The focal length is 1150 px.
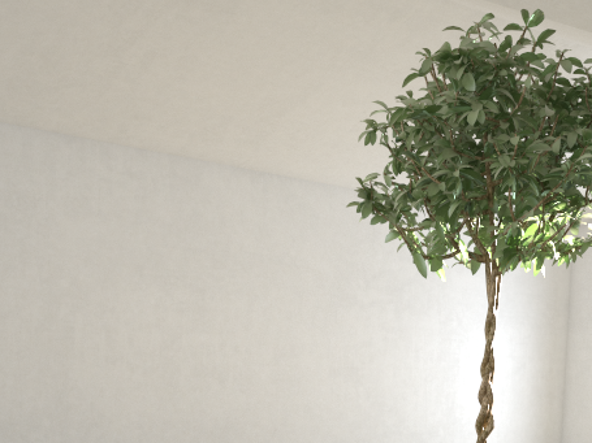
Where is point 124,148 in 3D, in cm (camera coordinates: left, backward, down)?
(133, -937, -55)

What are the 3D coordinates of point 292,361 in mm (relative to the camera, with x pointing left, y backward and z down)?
(38, -10082, 1223)

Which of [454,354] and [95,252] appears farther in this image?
[454,354]

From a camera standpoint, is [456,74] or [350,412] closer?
[456,74]

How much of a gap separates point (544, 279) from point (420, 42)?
414cm

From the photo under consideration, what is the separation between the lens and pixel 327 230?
10.4m

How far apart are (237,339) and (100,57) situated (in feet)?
8.87

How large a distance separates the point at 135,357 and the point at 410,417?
291 centimetres

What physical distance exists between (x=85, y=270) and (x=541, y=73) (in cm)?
632

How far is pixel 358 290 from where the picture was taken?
34.6ft

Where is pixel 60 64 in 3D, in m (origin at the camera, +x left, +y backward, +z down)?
(1.60, -8.29, -1.05)

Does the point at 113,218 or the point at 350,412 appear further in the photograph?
the point at 350,412

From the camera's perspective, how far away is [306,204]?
1030 centimetres

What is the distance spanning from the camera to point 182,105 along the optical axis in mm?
8976

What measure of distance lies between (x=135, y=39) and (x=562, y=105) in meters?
5.32

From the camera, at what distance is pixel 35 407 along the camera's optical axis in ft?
28.7

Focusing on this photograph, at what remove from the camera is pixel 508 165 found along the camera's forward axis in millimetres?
2864

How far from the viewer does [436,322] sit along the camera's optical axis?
11.1 meters

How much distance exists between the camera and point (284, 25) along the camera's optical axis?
8246 mm

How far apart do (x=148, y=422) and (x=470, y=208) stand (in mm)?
6622

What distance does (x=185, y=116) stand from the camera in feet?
29.9

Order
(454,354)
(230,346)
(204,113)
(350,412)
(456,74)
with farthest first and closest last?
(454,354) > (350,412) > (230,346) > (204,113) > (456,74)

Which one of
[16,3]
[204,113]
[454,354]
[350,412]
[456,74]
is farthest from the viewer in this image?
[454,354]
